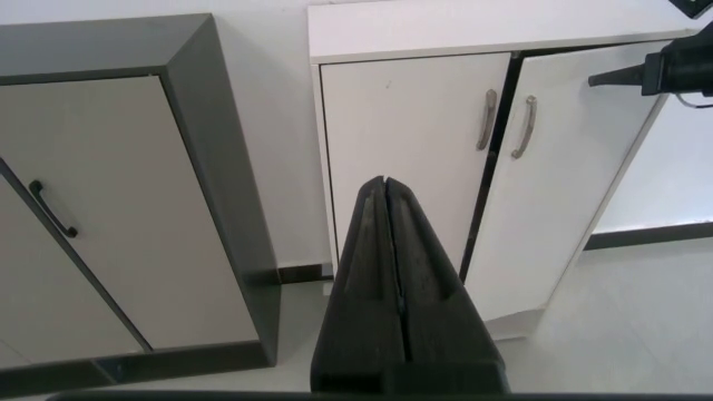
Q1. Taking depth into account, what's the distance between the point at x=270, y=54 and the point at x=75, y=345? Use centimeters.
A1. 65.0 centimeters or so.

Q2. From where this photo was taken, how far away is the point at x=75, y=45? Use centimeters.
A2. Estimated at 45.8 centimeters.

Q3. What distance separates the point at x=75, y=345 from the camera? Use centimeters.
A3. I'd estimate 68.0 centimeters.

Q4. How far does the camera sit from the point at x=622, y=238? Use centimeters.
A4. Maybe 103.2 centimeters.

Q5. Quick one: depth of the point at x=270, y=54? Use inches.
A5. 24.2 inches from the camera.

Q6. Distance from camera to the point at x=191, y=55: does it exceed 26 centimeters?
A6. yes

